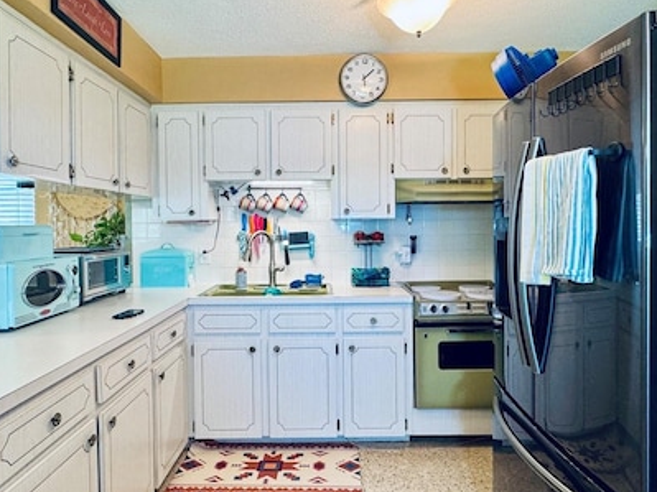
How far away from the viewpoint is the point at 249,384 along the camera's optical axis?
282 cm

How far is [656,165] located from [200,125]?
8.75 ft

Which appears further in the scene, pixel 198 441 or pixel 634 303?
pixel 198 441

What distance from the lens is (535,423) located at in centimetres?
154

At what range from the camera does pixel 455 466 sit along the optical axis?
2.64 meters

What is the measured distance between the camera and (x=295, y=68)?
10.1 ft

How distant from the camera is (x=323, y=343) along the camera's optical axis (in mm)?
2829

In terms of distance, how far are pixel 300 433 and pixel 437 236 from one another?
160 centimetres

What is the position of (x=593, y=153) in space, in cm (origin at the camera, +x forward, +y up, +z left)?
(117, 22, -63)

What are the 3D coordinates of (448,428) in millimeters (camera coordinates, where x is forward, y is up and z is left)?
(2880, -1101, -719)

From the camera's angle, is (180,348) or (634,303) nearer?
(634,303)

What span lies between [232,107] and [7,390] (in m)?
2.35

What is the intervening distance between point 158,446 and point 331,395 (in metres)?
1.02

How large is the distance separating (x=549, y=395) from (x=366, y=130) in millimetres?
2098

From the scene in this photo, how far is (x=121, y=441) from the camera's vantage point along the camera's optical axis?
1806mm

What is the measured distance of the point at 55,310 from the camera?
2.03 m

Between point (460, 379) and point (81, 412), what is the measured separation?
2.06 metres

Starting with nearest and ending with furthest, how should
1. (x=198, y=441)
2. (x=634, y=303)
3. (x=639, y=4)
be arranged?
(x=634, y=303)
(x=639, y=4)
(x=198, y=441)

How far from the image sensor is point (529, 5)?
8.01ft

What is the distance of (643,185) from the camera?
1.04 meters

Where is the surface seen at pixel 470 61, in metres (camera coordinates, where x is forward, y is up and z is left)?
(3.11, 1.18, -0.90)

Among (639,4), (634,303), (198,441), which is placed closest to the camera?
(634,303)

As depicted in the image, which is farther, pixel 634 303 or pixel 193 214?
pixel 193 214
